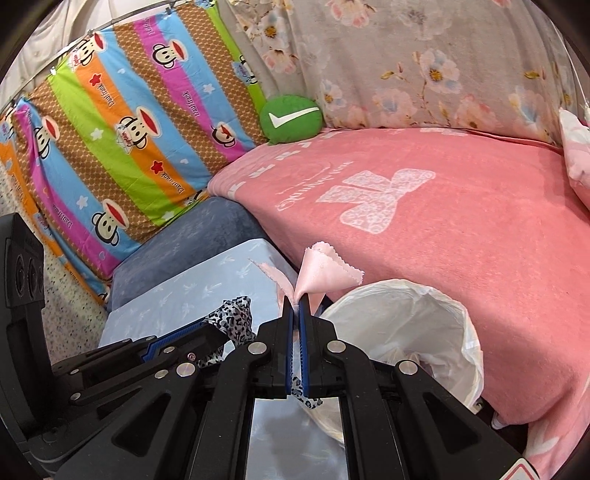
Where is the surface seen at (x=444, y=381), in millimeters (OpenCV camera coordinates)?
(257, 231, 284)

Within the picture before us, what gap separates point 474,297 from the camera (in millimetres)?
232

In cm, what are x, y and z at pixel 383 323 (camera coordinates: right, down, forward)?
(15.7, 13.5, 37.6)

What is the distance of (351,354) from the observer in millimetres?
73

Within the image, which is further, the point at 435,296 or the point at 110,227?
the point at 110,227

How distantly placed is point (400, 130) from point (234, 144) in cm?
82.8

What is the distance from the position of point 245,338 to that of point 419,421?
123 millimetres

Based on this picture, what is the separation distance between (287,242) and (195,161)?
728 millimetres

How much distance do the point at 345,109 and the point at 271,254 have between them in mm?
854

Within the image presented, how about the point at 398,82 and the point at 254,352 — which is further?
the point at 398,82

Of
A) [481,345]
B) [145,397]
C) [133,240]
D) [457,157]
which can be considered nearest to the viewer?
[145,397]

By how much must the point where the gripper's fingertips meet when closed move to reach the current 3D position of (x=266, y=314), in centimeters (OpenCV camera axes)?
(-5.5, 8.0, 26.4)

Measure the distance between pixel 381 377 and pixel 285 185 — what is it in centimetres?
66.6

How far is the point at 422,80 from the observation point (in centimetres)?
55.4

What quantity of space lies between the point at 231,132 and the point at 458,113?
1.067 meters

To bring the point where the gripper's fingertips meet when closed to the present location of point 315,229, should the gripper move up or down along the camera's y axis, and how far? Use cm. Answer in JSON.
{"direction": "up", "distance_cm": 7.7}

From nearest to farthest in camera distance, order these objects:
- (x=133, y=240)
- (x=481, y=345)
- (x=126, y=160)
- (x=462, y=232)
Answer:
(x=481, y=345) → (x=462, y=232) → (x=126, y=160) → (x=133, y=240)

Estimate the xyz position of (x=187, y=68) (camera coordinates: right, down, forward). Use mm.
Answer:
(-537, -885, 765)

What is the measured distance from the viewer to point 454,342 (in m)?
0.265

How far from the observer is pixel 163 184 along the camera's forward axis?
93.2 cm

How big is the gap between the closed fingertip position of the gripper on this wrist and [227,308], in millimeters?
46

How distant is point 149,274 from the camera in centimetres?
71.4

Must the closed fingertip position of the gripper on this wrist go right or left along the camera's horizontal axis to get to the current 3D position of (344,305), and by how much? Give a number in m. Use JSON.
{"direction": "right", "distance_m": 0.071}

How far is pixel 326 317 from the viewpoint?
324 mm

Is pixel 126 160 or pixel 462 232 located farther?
pixel 126 160

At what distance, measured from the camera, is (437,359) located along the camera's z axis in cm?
32.3

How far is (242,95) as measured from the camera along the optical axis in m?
1.021
